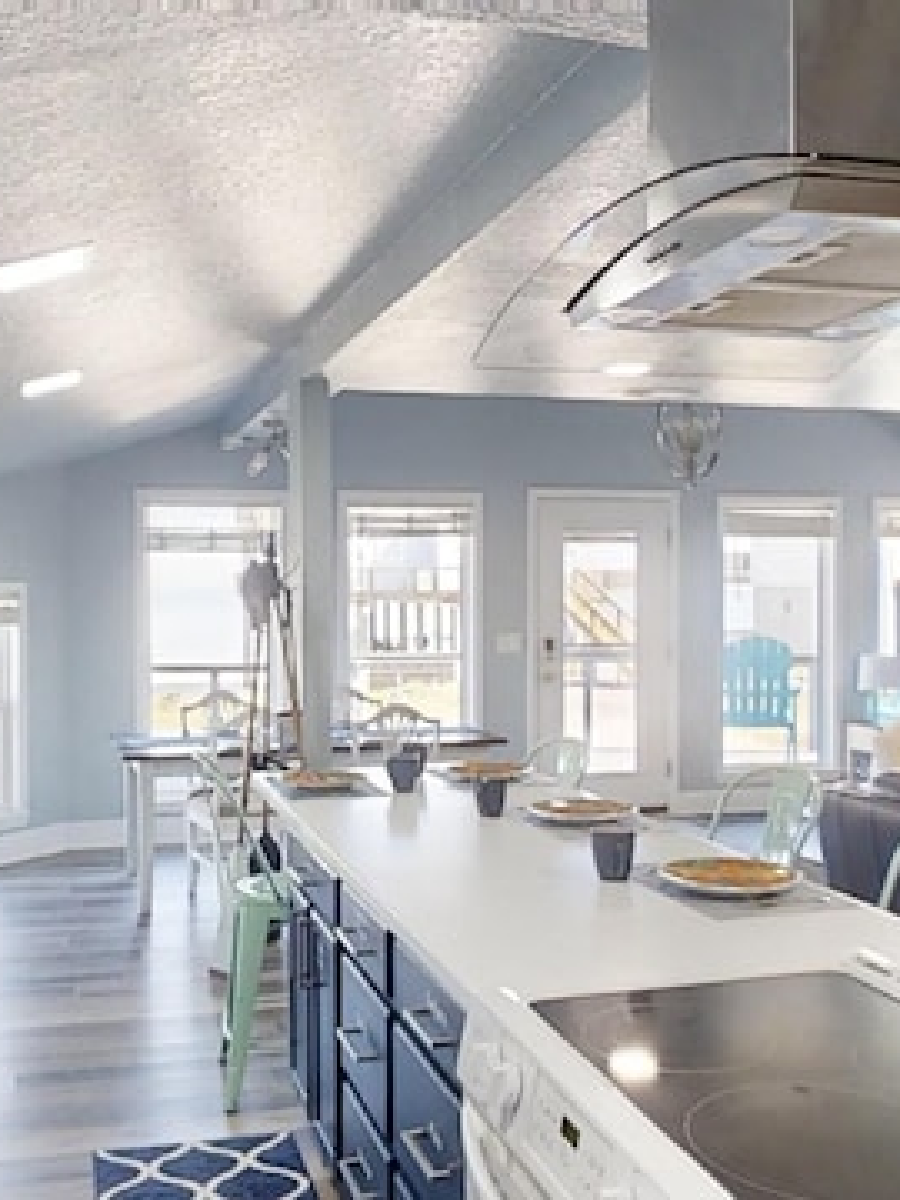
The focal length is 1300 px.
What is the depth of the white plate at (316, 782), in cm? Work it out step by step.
Edge pixels: (281, 780), (361, 780)
Actual size ≈ 23.3 cm
Apparent size = 361 - 281 = 80 px
Distance = focal length · actual size / apparent size = 1300 · 23.3 / 80 = 378.6 cm
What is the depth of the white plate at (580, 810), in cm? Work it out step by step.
Edge pixels: (526, 810), (634, 810)
Actual size ≈ 26.2 cm
Apparent size = 634 - 526 = 108 px
Distance = focal length · actual size / apparent size = 1300 · 26.2 / 108 = 315.4 cm
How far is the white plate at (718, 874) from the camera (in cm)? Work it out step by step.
Edge pixels: (655, 876), (799, 876)
Actual size ≈ 26.5 cm
Apparent size = 799 - 655 = 144 px
Distance = focal length · actual size / apparent size = 1300 · 26.5 / 144 = 239.2 cm
